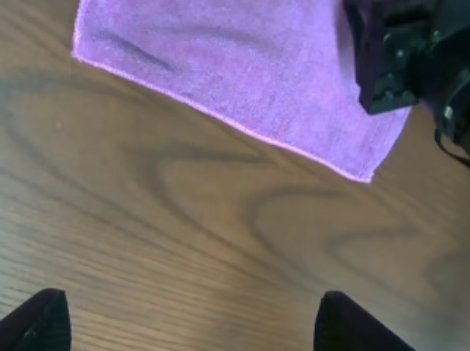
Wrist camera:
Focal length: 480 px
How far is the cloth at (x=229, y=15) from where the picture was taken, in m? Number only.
0.341
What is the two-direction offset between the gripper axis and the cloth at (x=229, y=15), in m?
0.030 to the right / 0.007 up
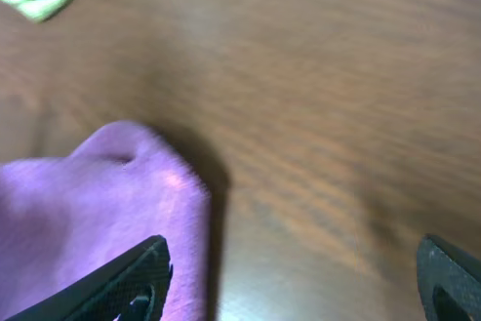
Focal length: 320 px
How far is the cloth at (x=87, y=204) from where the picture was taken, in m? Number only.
0.235
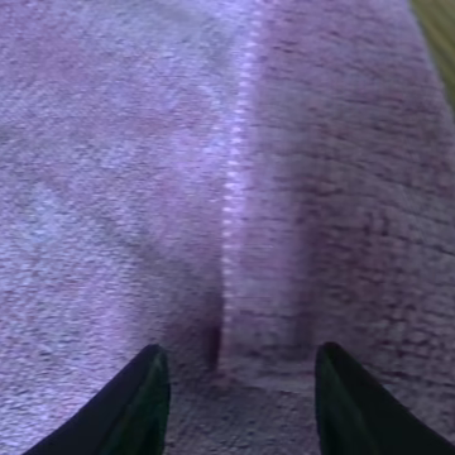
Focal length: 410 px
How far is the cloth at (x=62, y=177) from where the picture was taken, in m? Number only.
0.104
